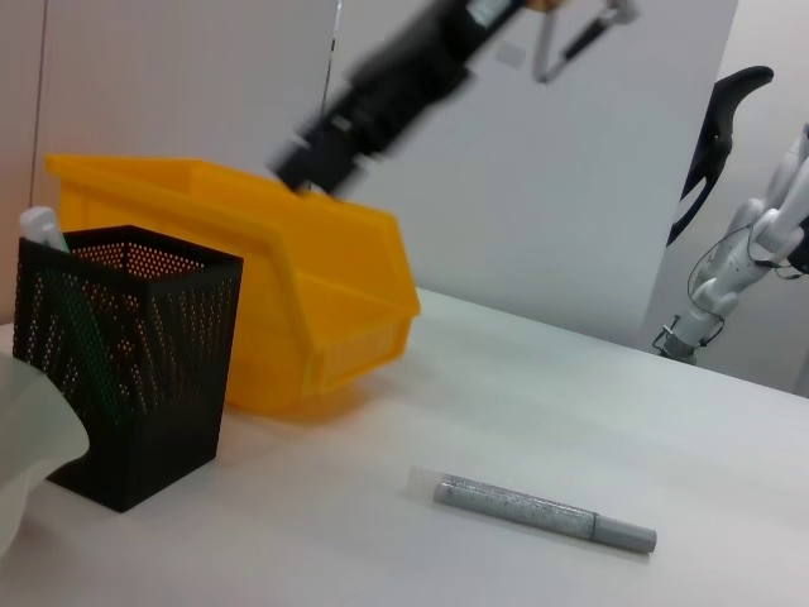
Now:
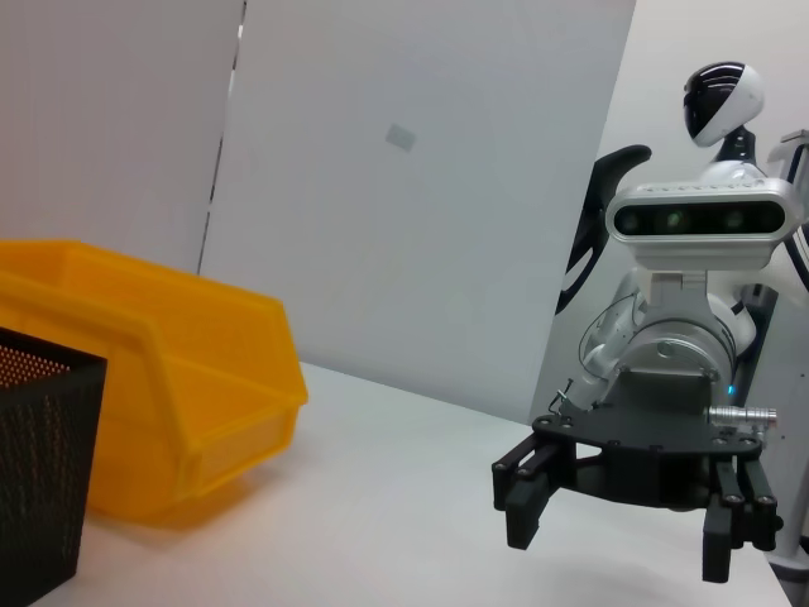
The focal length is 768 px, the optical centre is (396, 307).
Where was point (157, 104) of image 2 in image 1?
[270, 26]
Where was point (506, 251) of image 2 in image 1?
[619, 170]
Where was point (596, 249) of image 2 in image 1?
[709, 179]
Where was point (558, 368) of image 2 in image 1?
[666, 302]
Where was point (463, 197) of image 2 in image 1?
[574, 116]
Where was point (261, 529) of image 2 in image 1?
[378, 428]
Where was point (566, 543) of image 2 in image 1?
[679, 457]
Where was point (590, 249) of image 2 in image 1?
[704, 179]
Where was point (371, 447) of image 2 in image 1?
[479, 362]
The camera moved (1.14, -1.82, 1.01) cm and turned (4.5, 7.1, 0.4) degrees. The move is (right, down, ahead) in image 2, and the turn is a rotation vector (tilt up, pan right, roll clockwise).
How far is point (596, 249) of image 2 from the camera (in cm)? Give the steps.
In image 1: (709, 179)
Lens distortion: small
Corrected for the turn = (709, 179) rotated by (-4.5, -7.1, -0.4) degrees = (600, 243)
Shift in y = 243 - 249 = -6 px, too small to triangulate
Estimated depth ~ 218.9 cm
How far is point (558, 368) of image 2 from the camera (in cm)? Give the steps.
In image 1: (666, 302)
Lens distortion: small
Corrected for the turn = (666, 302) rotated by (-4.5, -7.1, -0.4) degrees = (564, 360)
Shift in y = 360 - 368 = -8 px, too small to triangulate
Estimated depth ~ 262.9 cm
